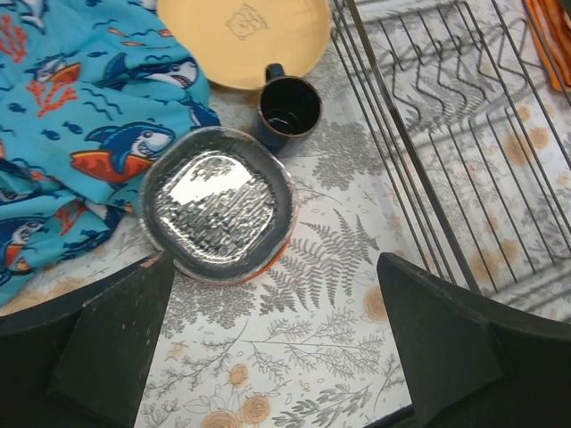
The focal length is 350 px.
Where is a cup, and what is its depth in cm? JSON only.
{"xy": [290, 102], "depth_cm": 37.2}
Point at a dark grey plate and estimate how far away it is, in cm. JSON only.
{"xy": [219, 198], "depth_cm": 35.8}
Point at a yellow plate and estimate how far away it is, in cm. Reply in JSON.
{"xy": [235, 37], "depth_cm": 41.4}
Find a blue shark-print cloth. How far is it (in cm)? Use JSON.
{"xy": [102, 89], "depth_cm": 30.9}
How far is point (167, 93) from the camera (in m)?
0.343
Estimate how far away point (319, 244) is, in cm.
39.6
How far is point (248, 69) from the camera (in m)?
0.410
